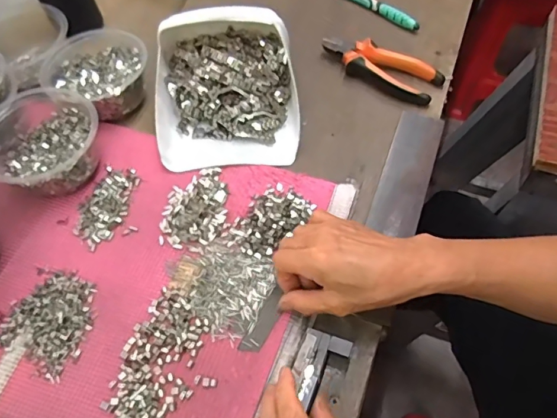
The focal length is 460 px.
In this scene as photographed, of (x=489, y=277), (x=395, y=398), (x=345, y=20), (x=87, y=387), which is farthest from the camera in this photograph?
(x=395, y=398)

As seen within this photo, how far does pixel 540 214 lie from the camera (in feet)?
1.94

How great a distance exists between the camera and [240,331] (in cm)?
40.2

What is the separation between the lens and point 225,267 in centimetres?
43.1

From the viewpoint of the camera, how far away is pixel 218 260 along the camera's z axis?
17.17 inches

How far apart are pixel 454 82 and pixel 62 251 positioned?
3.865 feet

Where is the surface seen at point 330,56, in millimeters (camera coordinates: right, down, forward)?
(65, -190, 571)

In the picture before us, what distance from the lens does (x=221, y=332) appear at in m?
0.40

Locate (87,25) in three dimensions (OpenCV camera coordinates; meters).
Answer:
(-0.250, -0.240, 0.614)

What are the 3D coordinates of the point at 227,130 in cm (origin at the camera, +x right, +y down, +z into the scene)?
(-5.6, -8.6, 51.1)

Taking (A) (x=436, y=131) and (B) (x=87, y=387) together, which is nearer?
(B) (x=87, y=387)

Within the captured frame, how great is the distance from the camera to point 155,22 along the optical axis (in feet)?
2.07

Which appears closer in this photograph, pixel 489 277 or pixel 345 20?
pixel 489 277

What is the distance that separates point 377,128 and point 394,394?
70.2 centimetres

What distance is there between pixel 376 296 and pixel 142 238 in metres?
0.24

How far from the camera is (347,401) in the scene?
0.38 m

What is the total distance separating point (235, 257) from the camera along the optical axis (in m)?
0.43

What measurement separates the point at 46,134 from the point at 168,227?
0.18 meters

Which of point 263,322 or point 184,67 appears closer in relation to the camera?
point 263,322

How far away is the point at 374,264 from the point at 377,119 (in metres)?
0.24

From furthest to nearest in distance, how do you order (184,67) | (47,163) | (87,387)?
1. (184,67)
2. (47,163)
3. (87,387)

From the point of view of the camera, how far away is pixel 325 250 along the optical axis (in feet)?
1.16

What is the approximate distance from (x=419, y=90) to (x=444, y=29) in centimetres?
12.4
